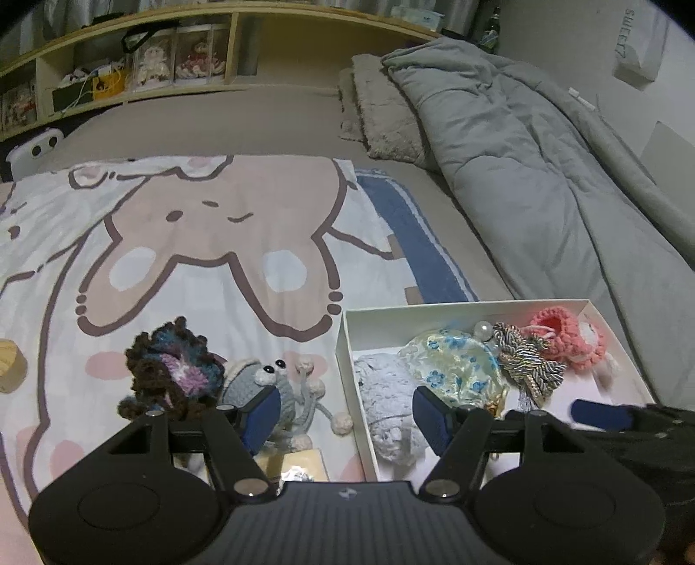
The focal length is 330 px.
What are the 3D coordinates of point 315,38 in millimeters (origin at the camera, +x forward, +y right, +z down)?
(844, -115, -1005)

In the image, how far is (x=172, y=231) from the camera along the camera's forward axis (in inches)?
12.75

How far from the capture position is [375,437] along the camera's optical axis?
0.637 ft

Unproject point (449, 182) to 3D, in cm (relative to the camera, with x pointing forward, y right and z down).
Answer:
(53.7, 18.9, -24.5)

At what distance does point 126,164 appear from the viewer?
0.397 metres

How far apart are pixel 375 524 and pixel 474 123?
0.641 m

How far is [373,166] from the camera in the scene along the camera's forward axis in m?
0.589

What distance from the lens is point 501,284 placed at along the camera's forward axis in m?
0.415

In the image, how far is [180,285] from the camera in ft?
0.916

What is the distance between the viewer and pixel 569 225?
1.201 ft

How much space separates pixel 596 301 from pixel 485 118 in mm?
408

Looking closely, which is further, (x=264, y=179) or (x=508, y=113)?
(x=508, y=113)

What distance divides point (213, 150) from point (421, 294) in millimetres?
459

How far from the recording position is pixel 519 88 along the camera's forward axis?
55.7 cm

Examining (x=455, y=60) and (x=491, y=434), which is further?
(x=455, y=60)

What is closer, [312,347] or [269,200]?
[312,347]

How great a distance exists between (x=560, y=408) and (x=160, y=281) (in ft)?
1.357

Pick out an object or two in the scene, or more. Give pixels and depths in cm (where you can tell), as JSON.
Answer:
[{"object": "grey crochet creature", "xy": [278, 383]}, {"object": "cartoon-print blanket", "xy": [208, 226], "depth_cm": 34.0}, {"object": "folded grey duvet", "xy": [521, 165], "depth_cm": 45.6}, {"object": "fluffy pillow", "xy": [386, 117], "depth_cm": 60.4}, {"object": "small gold packet", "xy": [303, 463], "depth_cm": 18.1}, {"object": "dark crochet flower", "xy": [173, 373], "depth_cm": 17.1}]
